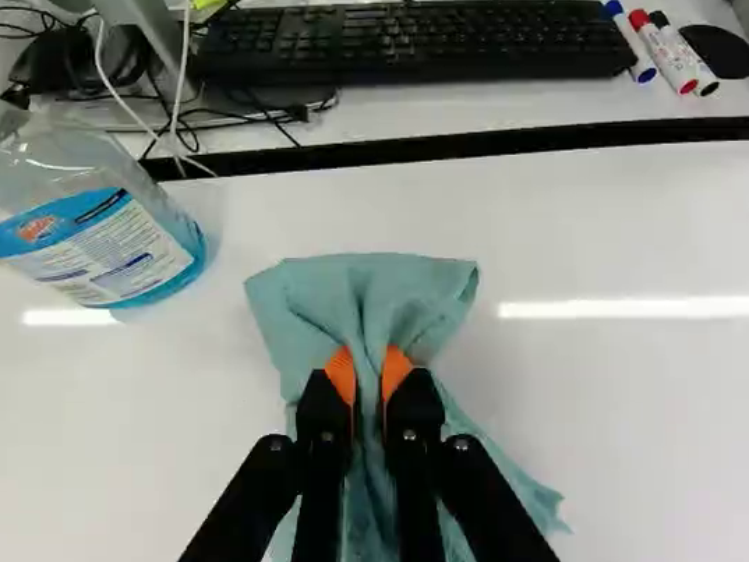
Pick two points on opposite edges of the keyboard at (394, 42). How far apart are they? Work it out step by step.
True span ≈ 43.1 cm
Edges: (199, 47), (622, 37)
Apparent span = √((622 - 199)² + (47 - 37)²) = 423 px
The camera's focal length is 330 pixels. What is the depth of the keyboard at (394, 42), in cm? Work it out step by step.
Depth = focal length · true span / apparent span = 330 · 43.1 / 423 = 33.6 cm
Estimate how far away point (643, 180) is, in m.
0.292
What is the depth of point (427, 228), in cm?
29.1
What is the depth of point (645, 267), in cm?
26.3
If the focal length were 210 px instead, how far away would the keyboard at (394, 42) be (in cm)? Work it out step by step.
Depth = focal length · true span / apparent span = 210 · 43.1 / 423 = 21.4 cm
